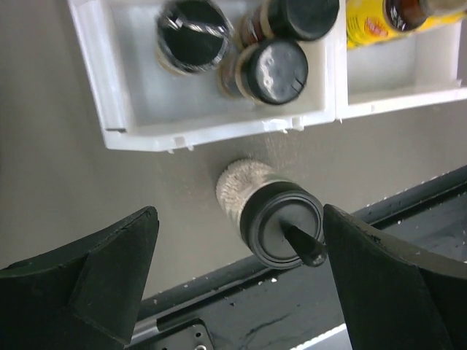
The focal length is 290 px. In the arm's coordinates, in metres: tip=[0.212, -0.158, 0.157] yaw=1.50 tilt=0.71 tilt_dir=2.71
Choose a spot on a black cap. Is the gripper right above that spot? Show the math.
Black cap: pixel (281, 204)
Going straight down, the gripper lands at: (198, 165)
Gap right in the picture ≈ 0.041 m
Gap up in the picture ≈ -0.012 m
Picture right, in the arm's axes = (cos(yaw), sin(yaw)) = (cos(1.50), sin(1.50)) = (0.071, 0.997)
Picture up, in the arm's axes = (-sin(yaw), cos(yaw)) = (-0.997, 0.071)
Move = gap right × picture right + gap up × picture up = 0.041 × (0.071, 0.997) + (-0.012) × (-0.997, 0.071) = (0.015, 0.040) m
Target = tip + move = (0.212, -0.158) + (0.015, 0.040) = (0.227, -0.118) m
Length of the move = √(0.015² + 0.040²) = 0.043 m
Lined up (within 0.02 m)? 0.043 ≥ 0.02, so no
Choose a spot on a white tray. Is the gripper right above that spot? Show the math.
White tray: pixel (151, 109)
Going straight down, the gripper lands at: (198, 165)
Gap right in the picture ≈ -0.042 m
Gap up in the picture ≈ 0.054 m
Picture right, in the arm's axes = (cos(yaw), sin(yaw)) = (cos(1.50), sin(1.50)) = (0.071, 0.997)
Picture up, in the arm's axes = (-sin(yaw), cos(yaw)) = (-0.997, 0.071)
Move = gap right × picture right + gap up × picture up = -0.042 × (0.071, 0.997) + 0.054 × (-0.997, 0.071) = (-0.057, -0.038) m
Target = tip + move = (0.212, -0.158) + (-0.057, -0.038) = (0.155, -0.196) m
Length of the move = √((-0.057)² + (-0.038)²) = 0.069 m
Lined up (within 0.02 m)? 0.069 ≥ 0.02, so no
